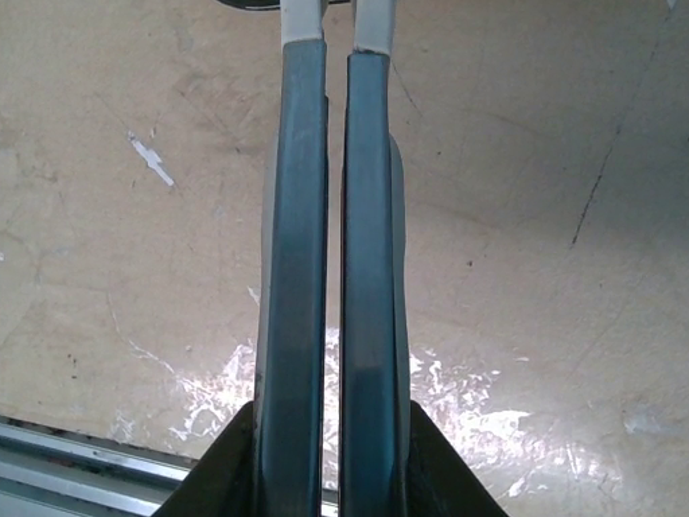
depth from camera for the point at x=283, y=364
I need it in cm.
7.6 centimeters.
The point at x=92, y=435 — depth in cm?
28.4 centimeters.
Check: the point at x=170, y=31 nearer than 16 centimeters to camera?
Nope.
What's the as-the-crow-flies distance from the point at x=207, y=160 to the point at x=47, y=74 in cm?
10.9 centimeters.
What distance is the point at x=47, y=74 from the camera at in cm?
27.7 centimeters.
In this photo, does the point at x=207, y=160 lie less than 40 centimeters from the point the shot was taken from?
Yep.
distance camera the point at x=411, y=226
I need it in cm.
23.8 centimeters.
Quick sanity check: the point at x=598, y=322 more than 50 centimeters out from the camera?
Nope.
